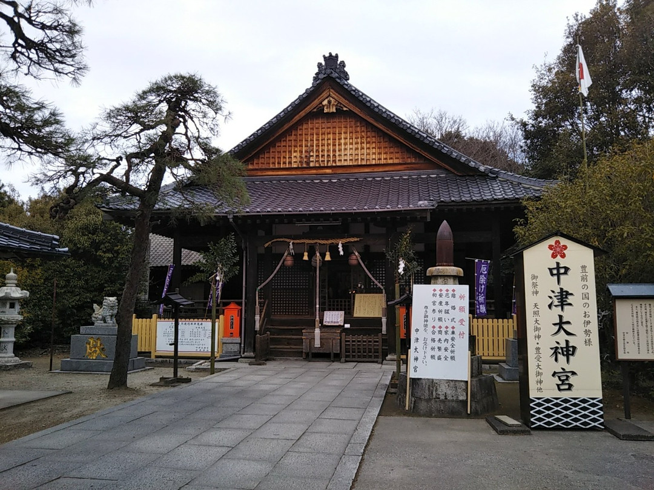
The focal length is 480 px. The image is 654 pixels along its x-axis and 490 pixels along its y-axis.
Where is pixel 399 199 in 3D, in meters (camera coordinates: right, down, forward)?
(1.90, -1.18, 12.54)

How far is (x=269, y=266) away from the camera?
13.7m

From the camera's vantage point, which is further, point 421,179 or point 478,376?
point 421,179

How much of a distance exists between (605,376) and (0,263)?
56.7 feet

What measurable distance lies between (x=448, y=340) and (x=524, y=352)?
1.09m

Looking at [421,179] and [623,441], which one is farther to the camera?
[421,179]

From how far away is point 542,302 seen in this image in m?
6.23

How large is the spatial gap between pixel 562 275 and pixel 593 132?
608 inches

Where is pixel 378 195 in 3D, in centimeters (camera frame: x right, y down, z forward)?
(143, -138, 1335)

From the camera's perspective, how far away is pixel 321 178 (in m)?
15.6

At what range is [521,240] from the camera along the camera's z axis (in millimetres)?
9711

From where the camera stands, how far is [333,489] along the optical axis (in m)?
4.04

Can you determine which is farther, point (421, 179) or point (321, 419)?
point (421, 179)

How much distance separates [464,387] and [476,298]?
215 inches

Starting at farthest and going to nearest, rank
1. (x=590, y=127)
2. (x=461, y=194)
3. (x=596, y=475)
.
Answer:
(x=590, y=127) > (x=461, y=194) > (x=596, y=475)

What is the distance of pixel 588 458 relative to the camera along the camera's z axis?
4.89 m

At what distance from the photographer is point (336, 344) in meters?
12.5

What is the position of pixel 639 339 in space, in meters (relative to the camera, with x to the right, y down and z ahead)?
(4.15, 1.26, 6.34)

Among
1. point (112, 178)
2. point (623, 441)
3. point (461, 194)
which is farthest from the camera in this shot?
point (461, 194)

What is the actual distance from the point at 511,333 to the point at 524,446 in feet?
22.5

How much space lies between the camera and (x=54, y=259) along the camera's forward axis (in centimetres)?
789

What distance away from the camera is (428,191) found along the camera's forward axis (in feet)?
43.1

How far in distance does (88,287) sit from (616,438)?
57.1 ft
